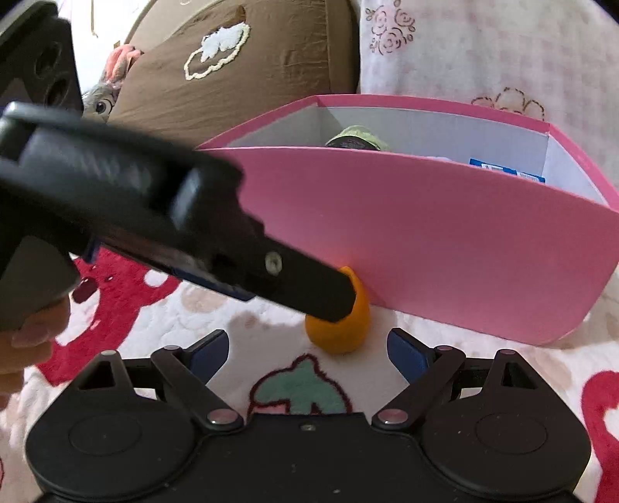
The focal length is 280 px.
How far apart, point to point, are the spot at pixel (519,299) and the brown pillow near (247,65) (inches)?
16.1 in
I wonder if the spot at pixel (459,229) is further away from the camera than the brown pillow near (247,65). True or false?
False
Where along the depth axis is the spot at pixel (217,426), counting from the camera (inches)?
2.1 in
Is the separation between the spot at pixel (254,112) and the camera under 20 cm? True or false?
False
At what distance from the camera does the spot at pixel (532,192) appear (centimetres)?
9.8 cm
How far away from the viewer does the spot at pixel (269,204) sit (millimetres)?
186 mm
